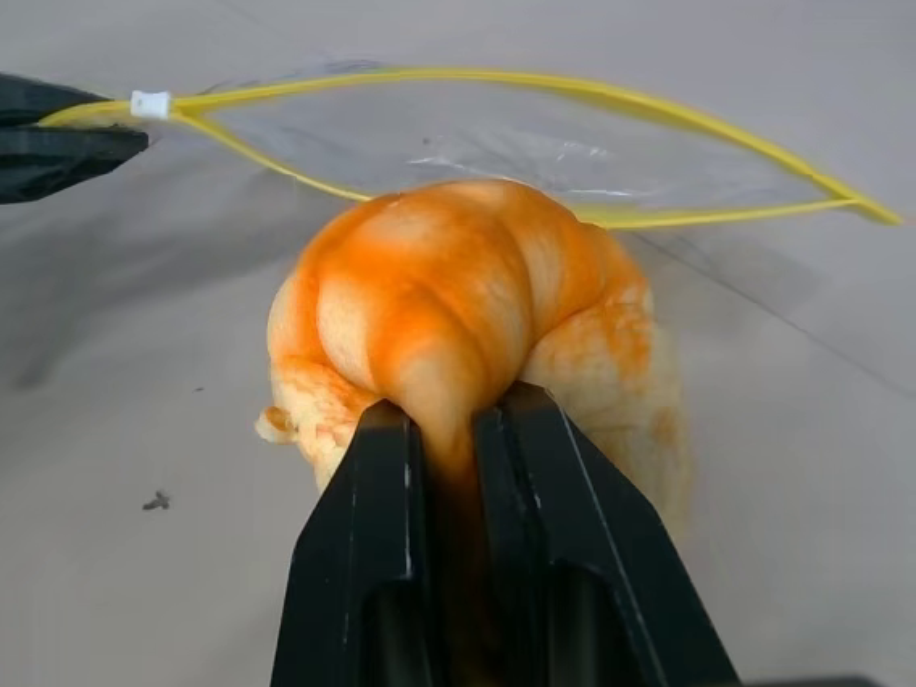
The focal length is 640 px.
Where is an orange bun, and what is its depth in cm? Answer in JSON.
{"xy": [449, 307], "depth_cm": 8.4}
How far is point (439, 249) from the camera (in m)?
0.088
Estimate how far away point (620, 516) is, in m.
0.064
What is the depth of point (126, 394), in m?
0.224
